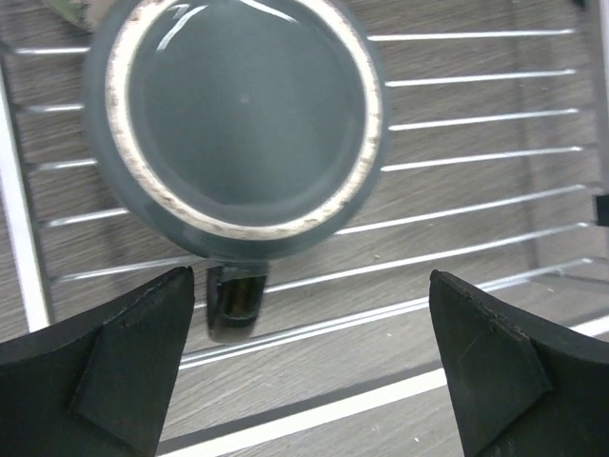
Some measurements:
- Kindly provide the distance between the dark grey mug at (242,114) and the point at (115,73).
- 0.031 meters.
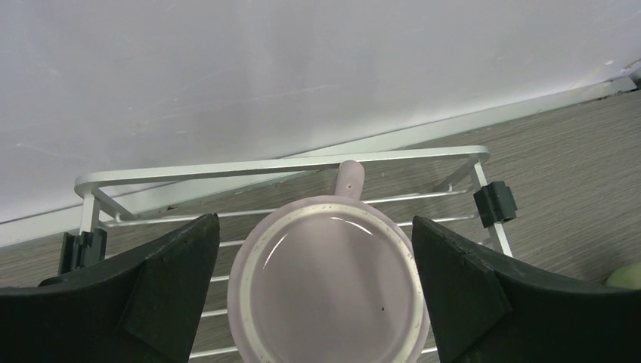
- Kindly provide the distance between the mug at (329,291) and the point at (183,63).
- 0.158 meters.
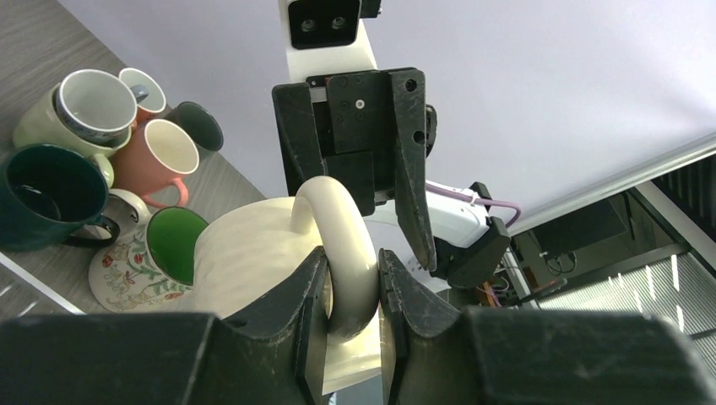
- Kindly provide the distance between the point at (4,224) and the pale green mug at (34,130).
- 0.119 meters.
